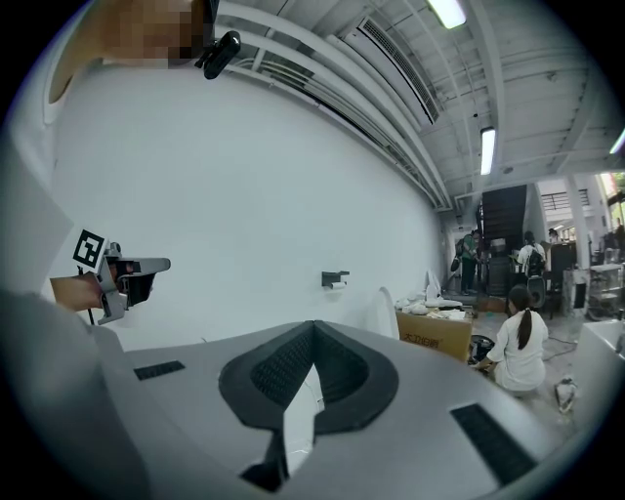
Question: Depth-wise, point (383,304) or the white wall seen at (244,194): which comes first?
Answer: white wall seen at (244,194)

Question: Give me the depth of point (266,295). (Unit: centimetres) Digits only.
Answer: 74.3

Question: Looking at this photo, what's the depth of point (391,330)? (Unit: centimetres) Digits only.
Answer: 109.0

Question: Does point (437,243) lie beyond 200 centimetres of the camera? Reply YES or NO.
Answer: YES

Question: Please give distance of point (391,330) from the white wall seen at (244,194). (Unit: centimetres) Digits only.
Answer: 147.4

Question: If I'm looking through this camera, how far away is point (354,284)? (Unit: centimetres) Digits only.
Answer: 115.2

